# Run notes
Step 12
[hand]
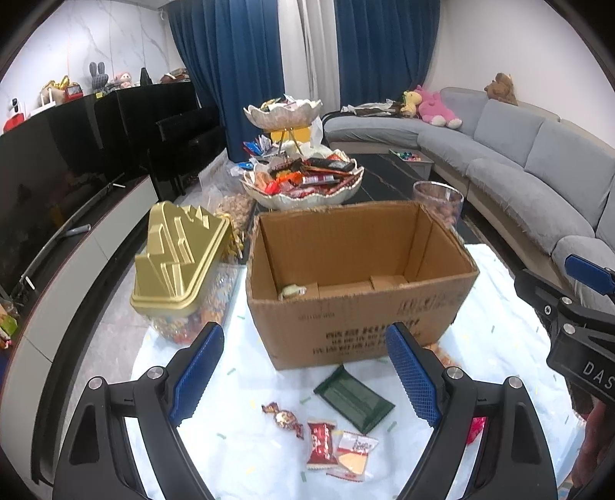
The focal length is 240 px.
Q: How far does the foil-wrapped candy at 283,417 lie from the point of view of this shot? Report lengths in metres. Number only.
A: 0.229
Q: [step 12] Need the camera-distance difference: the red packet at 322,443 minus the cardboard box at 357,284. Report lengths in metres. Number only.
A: -0.184
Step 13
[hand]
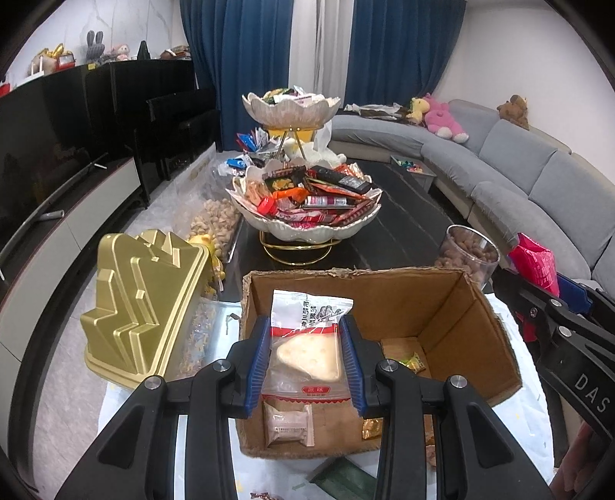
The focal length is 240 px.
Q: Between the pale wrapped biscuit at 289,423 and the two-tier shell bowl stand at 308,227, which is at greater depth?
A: two-tier shell bowl stand
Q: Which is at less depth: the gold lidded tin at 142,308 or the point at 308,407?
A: gold lidded tin at 142,308
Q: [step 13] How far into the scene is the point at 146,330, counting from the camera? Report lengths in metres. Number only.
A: 0.178
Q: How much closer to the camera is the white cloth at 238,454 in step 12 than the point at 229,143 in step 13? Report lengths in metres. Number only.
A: 1.937
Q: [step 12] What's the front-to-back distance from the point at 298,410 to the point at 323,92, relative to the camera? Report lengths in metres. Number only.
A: 1.785
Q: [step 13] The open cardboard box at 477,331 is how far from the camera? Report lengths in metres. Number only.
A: 0.194
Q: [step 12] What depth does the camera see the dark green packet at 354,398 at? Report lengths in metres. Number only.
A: 0.246
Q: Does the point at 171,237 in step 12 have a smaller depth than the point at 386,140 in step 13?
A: yes
